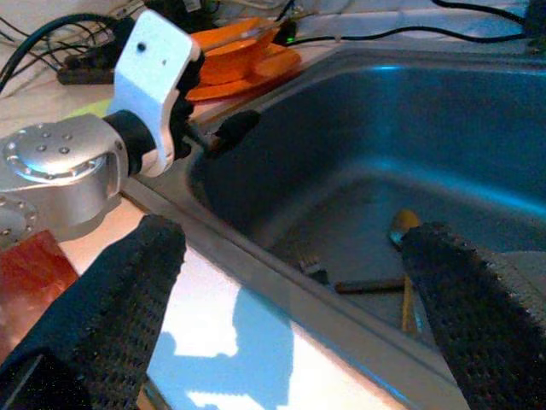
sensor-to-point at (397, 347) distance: 157mm
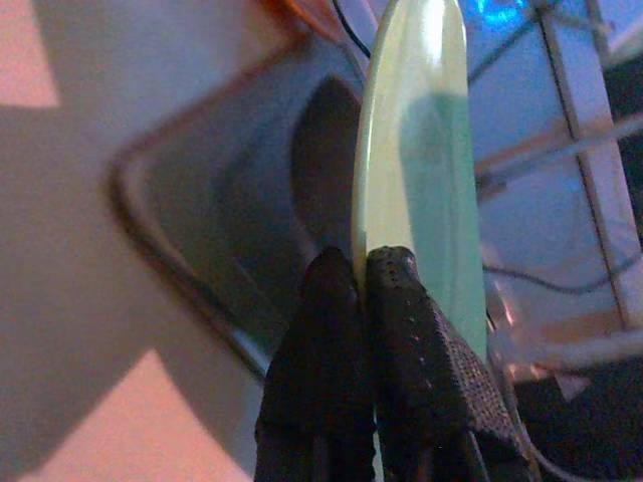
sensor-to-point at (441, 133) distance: 205mm
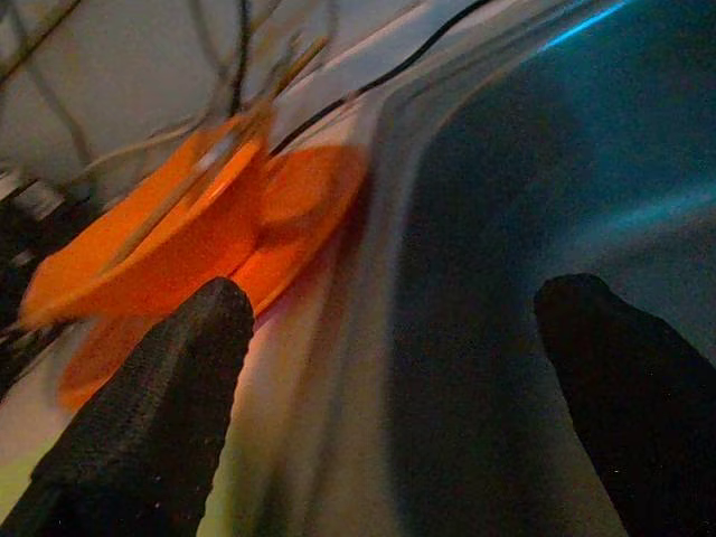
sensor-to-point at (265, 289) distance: 222mm
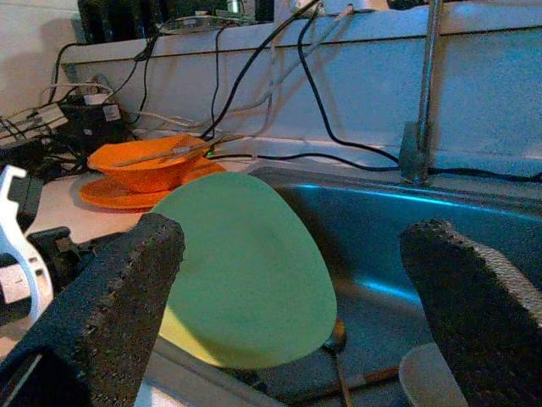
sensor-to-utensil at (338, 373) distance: 413mm
